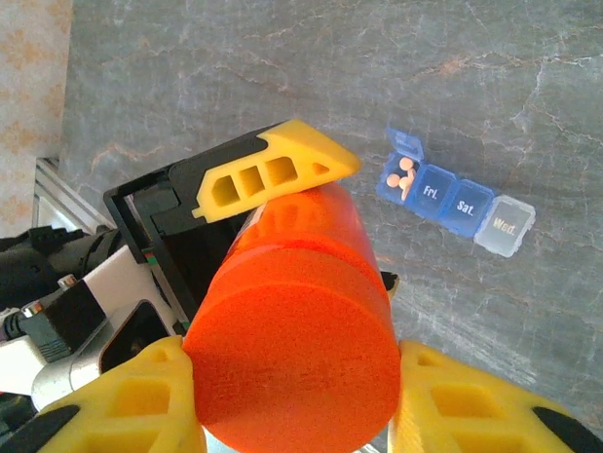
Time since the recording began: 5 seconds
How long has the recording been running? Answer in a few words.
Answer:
5 seconds
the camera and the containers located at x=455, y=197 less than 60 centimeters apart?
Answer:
yes
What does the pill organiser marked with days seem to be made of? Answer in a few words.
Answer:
Translucent plastic
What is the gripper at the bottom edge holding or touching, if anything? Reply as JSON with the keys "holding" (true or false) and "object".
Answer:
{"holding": true, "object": "orange cylindrical container"}
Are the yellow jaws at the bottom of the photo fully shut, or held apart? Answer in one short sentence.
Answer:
The jaws are held apart, with something between them.
